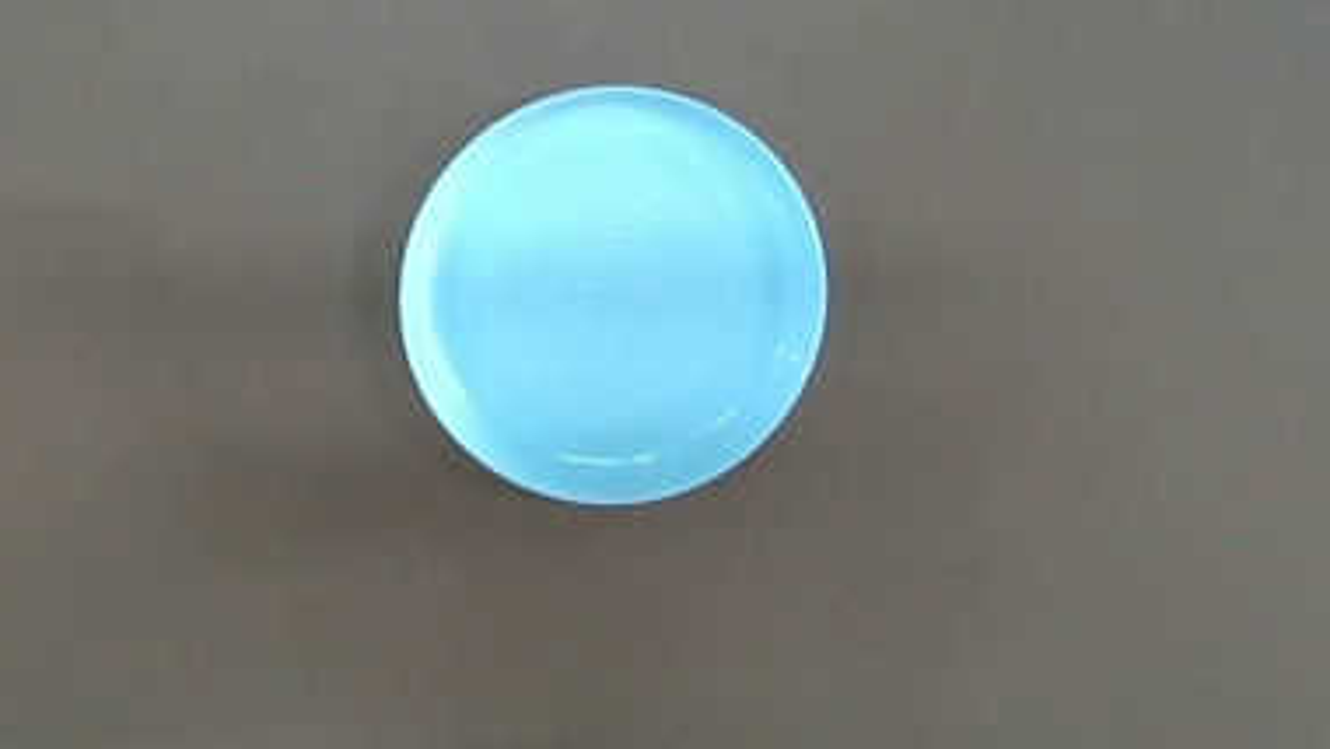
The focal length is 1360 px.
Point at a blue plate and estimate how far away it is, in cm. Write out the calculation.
Position in the image: (617, 295)
Edge pixels: (400, 297), (827, 297)
Size in the image = 827 - 400 = 427 px
Real size ~ 18.5 cm
Depth = focal length * real size / size in the image = 1360 * 18.5 / 427 = 58.9 cm
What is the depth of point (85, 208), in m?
0.59
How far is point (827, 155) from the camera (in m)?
0.59
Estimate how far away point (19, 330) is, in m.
0.60
